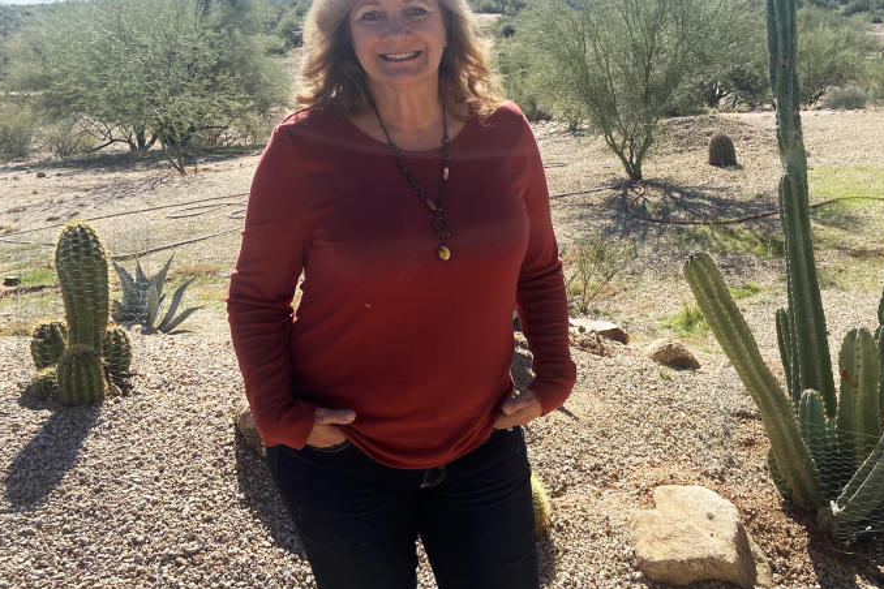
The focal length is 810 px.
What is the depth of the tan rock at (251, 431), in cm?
351.6
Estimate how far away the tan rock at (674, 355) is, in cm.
537.5
